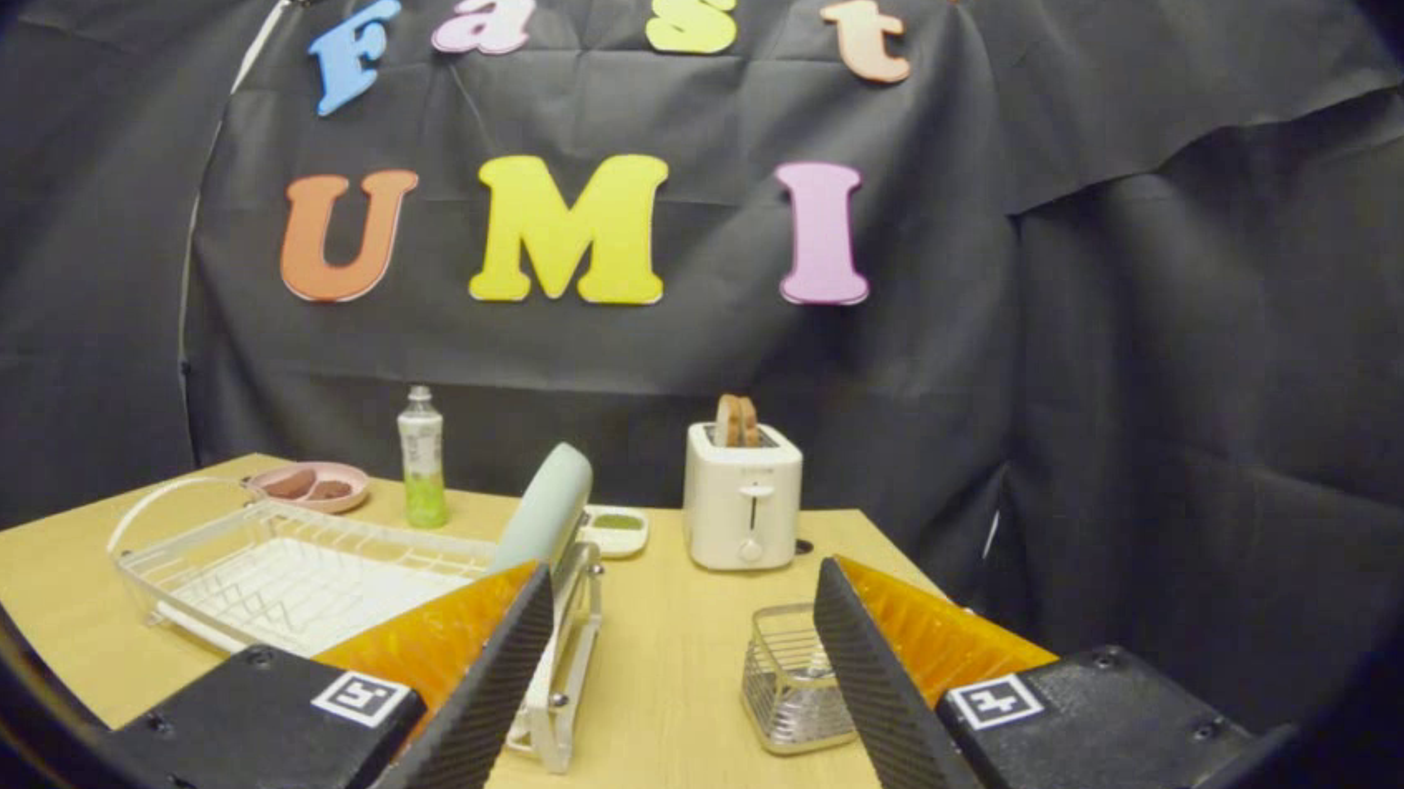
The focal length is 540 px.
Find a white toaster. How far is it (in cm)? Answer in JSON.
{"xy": [743, 496], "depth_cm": 54.8}
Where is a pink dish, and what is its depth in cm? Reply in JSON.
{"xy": [314, 484], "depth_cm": 67.5}
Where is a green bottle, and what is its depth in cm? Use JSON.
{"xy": [423, 459], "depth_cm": 61.3}
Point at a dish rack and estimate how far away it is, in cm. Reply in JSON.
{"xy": [284, 574], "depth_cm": 37.2}
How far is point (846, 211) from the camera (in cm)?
85.6
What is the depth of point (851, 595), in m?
0.115
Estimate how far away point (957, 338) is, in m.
0.861
